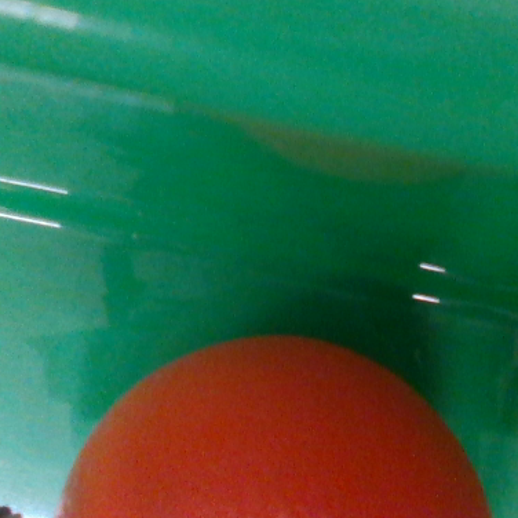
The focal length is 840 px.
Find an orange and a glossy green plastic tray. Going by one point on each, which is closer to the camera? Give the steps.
Orange: pixel (254, 437), depth ≈ 11.8 cm
Glossy green plastic tray: pixel (175, 116), depth ≈ 16.9 cm
Comparison: 11.8 < 16.9
Closer: orange
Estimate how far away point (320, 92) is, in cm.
17.1
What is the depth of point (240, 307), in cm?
17.1
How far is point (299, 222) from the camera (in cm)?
17.1
